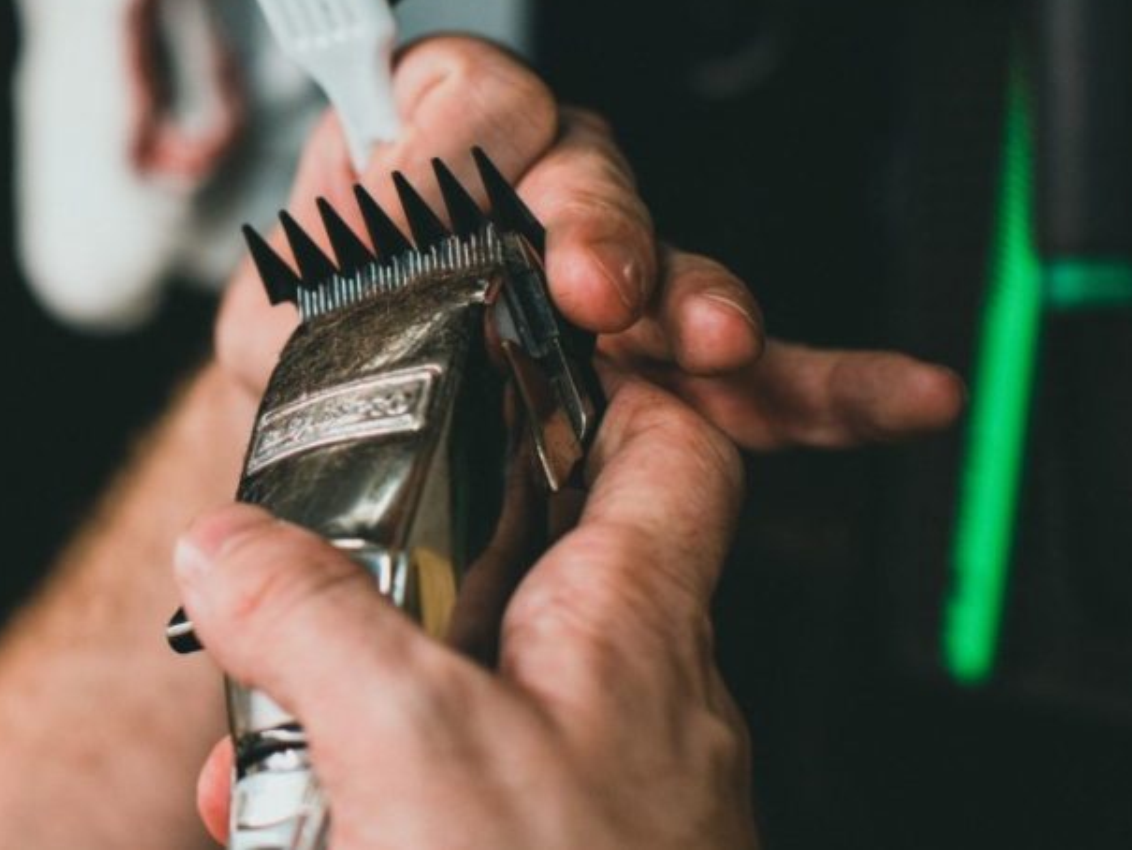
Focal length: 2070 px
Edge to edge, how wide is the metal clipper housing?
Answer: 49 mm
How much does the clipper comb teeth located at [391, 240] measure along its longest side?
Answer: 47 mm
